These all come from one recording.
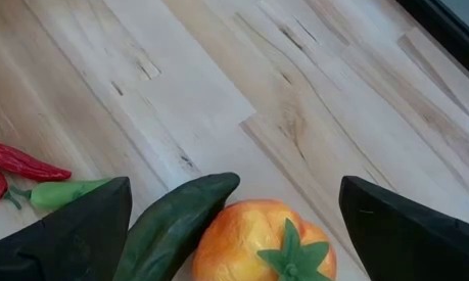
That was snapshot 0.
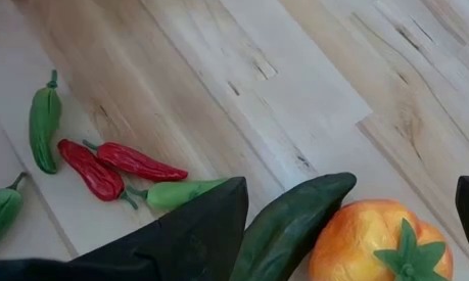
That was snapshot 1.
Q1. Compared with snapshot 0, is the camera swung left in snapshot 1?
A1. yes

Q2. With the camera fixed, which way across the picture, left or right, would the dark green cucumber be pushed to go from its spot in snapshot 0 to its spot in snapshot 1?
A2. right

